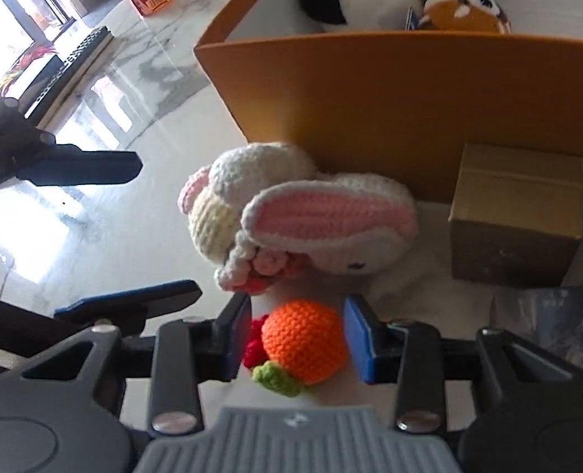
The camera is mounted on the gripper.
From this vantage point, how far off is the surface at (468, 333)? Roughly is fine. 19 centimetres or so.
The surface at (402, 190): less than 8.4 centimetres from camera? No
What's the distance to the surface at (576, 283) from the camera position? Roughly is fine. Looks like 18 centimetres.
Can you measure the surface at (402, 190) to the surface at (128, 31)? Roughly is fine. It comes to 56 centimetres.
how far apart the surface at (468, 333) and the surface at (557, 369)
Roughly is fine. It comes to 13 centimetres.
